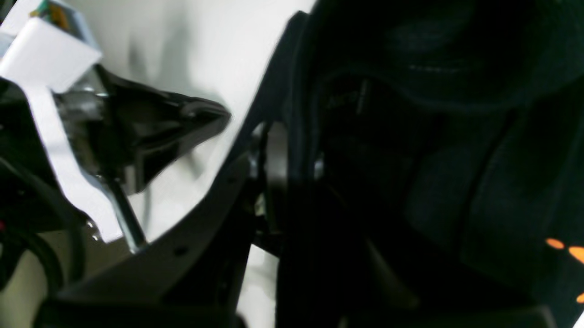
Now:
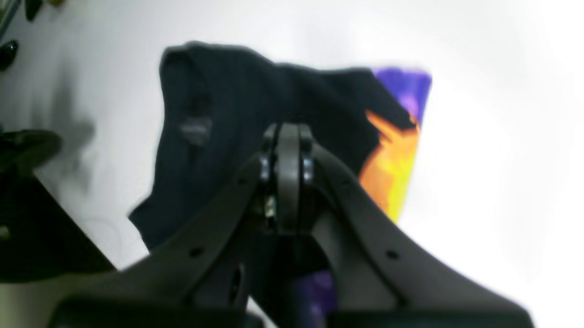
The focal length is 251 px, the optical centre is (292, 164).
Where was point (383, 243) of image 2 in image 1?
on the gripper
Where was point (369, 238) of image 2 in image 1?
on the gripper
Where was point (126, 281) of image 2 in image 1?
on the gripper
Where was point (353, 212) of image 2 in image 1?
on the gripper
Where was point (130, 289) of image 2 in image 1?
on the gripper
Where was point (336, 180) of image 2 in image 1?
on the gripper
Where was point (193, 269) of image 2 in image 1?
on the gripper
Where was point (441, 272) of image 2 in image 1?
on the gripper
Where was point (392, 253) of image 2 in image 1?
on the gripper
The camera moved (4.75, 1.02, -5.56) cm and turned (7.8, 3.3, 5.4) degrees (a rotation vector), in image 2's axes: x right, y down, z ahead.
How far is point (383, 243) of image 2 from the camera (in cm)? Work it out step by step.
Match in image 1: it moves with the camera, so can't triangulate
Depth by eye ≈ 6.1 cm
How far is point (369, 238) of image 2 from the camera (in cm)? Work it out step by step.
Match in image 1: it moves with the camera, so can't triangulate
Depth by eye ≈ 6.2 cm
